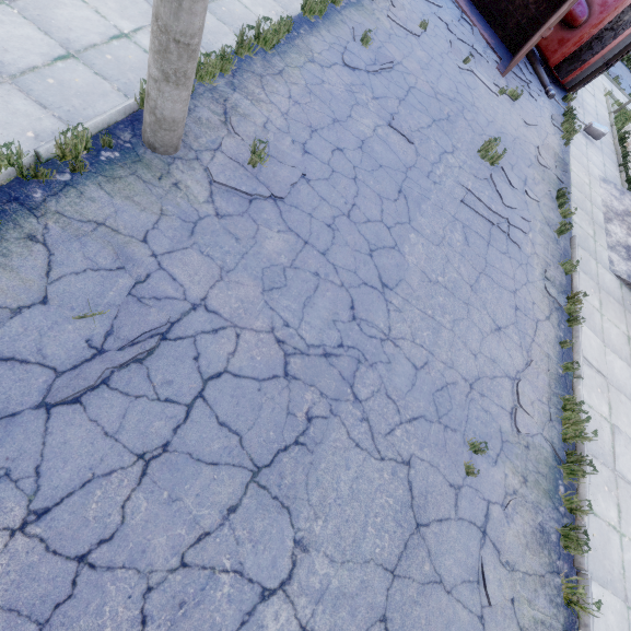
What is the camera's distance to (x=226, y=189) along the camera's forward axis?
16.1ft

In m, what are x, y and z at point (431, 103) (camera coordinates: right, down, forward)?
(3.00, -5.53, 9.03)

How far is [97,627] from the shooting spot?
275cm

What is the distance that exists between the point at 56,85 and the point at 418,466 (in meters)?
6.75

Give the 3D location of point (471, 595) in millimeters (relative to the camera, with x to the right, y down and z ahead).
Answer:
(1861, 3343, 4364)

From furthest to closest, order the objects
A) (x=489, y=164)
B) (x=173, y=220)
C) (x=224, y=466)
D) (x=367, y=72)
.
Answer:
1. (x=489, y=164)
2. (x=367, y=72)
3. (x=173, y=220)
4. (x=224, y=466)

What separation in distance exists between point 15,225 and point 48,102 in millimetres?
1838

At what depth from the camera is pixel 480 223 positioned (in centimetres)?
782

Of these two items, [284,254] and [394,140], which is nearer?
[284,254]

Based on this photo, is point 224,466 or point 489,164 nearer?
point 224,466

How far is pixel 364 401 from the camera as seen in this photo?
466cm

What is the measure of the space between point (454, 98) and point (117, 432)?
11.3 metres

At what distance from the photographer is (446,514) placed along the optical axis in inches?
182

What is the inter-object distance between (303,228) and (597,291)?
8.44m

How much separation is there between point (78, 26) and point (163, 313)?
4541 millimetres

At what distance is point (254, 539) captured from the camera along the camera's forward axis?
3.48 metres

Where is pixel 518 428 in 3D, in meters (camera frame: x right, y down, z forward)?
(3.26, 1.80, 5.79)

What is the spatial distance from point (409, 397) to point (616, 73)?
30621 mm

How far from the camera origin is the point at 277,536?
11.8ft

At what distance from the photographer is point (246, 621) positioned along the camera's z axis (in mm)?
3217

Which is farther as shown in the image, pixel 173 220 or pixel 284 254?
pixel 284 254

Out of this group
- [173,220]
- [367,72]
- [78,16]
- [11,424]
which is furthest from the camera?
[367,72]

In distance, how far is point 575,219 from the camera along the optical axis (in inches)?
412
